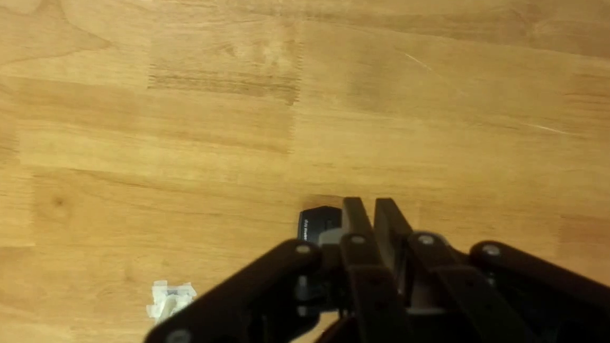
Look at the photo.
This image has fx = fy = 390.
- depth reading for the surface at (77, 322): 36.9 centimetres.
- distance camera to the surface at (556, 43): 37.3 centimetres.
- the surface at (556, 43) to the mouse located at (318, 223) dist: 28.1 centimetres.
